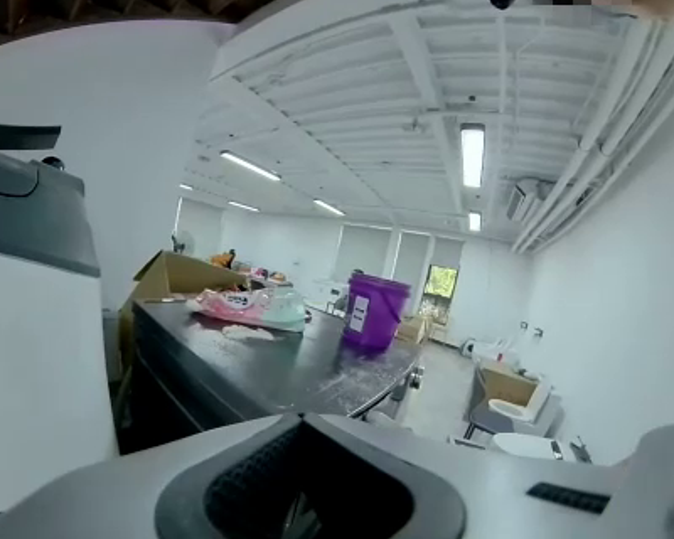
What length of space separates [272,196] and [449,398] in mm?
4131

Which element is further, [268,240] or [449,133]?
[268,240]

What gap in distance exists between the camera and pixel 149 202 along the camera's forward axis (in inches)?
46.02

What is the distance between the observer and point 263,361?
0.367 m

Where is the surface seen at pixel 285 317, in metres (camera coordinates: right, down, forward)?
(-0.112, 0.106, 0.545)

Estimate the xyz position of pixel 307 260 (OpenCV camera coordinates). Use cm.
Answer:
(-50.5, -16.3, 439.4)

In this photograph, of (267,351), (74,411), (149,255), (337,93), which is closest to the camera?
(74,411)

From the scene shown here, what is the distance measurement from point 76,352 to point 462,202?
4.406 m

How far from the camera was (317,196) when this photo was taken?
177.59 inches

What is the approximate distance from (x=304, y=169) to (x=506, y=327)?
432.1cm

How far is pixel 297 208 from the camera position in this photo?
4.699 metres

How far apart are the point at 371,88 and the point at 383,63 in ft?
1.075

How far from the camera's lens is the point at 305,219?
448.6 centimetres

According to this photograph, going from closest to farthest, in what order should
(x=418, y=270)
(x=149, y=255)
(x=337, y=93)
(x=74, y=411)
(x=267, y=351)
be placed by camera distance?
(x=74, y=411)
(x=267, y=351)
(x=149, y=255)
(x=337, y=93)
(x=418, y=270)

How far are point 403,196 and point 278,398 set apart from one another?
4.440 m

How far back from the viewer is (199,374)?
30.9 cm

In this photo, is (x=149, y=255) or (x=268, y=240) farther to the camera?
(x=268, y=240)

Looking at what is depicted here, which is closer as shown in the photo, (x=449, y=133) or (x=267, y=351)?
(x=267, y=351)

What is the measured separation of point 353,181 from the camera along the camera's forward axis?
410.1 cm

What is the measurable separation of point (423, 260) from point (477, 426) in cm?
306.1

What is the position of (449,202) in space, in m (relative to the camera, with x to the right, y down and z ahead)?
(1.829, -1.087, 4.062)

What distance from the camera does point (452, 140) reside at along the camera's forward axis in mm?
2369

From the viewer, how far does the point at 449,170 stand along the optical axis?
280.3cm
